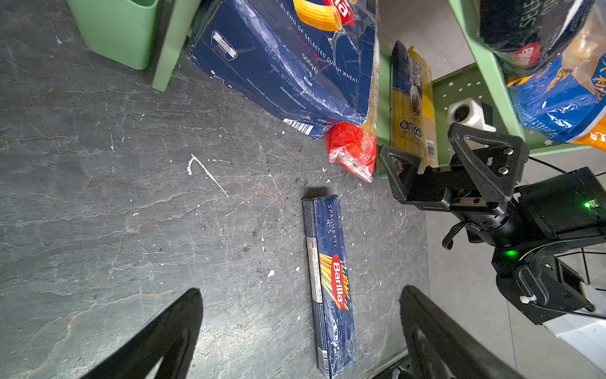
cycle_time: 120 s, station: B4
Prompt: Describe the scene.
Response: A narrow blue Barilla box lies on a dark, scuffed surface, with dark gripper fingers at the bottom edge of the view. Above it, green shelving holds packaged food, including a large blue box and several bags. A black robotic gripper with green lights reaches in from the right.

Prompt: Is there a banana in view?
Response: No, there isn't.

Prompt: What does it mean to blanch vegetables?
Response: Boil briefly, then chill in ice water.

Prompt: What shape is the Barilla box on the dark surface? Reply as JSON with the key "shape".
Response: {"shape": "long rectangular box"}

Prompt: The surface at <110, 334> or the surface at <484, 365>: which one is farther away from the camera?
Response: The surface at <110, 334>

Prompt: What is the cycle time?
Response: The cycle time is 120 s.

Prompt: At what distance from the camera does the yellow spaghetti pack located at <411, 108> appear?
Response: About 0.370 m

